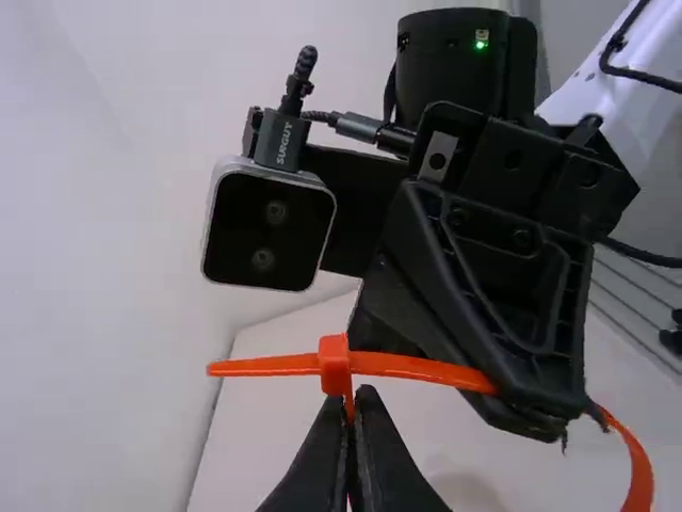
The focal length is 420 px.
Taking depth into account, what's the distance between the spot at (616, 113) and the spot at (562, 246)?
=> Roughly 15.5 centimeters in a straight line.
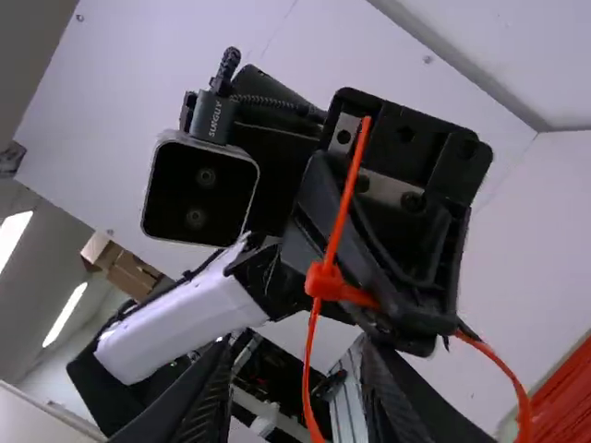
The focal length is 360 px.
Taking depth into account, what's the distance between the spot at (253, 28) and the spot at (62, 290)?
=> Roughly 396.0 centimeters in a straight line.
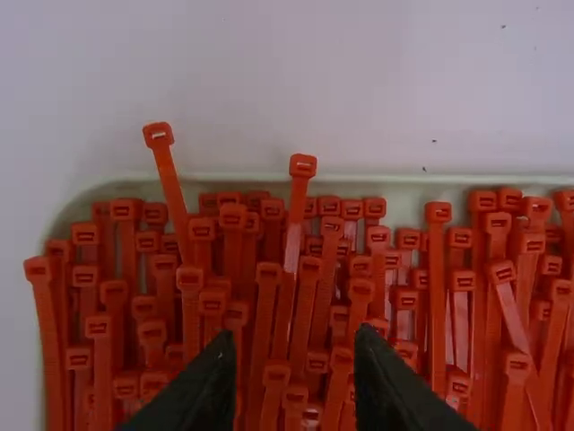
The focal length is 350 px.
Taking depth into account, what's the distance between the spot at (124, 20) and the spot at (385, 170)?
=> Roughly 12.6 centimeters in a straight line.
